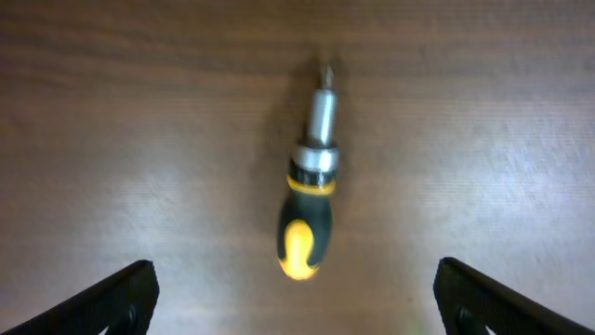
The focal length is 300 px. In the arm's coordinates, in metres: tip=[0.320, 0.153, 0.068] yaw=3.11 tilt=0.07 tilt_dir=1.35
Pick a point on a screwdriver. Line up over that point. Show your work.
Screwdriver: pixel (307, 215)
Spot straight below the gripper: (298, 177)
Error right in the picture: about 0.005 m
Error up in the picture: about -0.020 m
Picture right, in the arm's axes = (cos(yaw), sin(yaw)) = (cos(3.11), sin(3.11)) = (-1.000, 0.032)
Picture up, in the arm's axes = (-sin(yaw), cos(yaw)) = (-0.032, -1.000)
Move = error right * picture right + error up * picture up = 0.005 * (-1.000, 0.032) + (-0.020) * (-0.032, -1.000) = (-0.004, 0.020) m
New position = tip + move = (0.320, 0.153) + (-0.004, 0.020) = (0.316, 0.173) m
Length of the move = sqrt((-0.004)^2 + 0.020^2) = 0.02040 m
Lined up to begin with (within 0.02 m)? 0.02040 >= 0.02, so no
